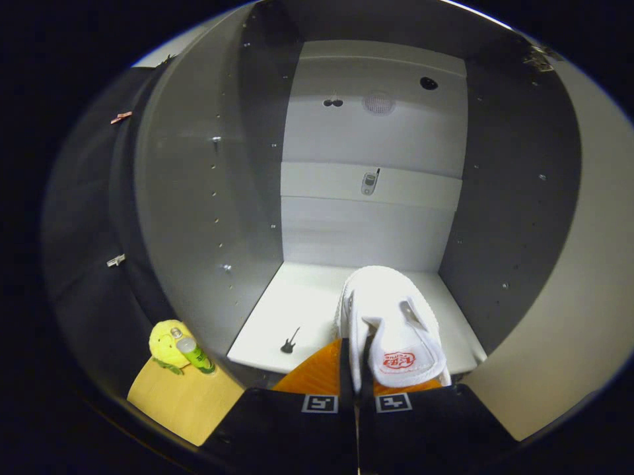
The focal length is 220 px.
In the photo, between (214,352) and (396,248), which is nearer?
(214,352)

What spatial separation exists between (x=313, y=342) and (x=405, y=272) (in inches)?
11.20

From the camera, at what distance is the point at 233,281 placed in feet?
0.857

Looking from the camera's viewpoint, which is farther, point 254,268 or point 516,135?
point 254,268

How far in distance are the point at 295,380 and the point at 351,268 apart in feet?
1.251

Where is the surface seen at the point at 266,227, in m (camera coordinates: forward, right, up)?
(0.364, -0.087, 0.019)

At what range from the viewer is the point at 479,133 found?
0.255 metres

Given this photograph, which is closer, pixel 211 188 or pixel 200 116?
pixel 200 116

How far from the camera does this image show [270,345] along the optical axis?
9.68 inches

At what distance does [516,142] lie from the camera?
164 mm

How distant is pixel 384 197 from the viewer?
385 mm

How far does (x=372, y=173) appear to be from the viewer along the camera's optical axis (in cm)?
37.1

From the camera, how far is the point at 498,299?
0.202 m

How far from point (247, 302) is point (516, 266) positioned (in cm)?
37.4

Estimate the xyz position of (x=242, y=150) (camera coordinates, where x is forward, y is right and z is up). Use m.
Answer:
(0.242, -0.099, 0.124)

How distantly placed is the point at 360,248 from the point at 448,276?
7.79 inches

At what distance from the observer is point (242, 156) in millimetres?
247

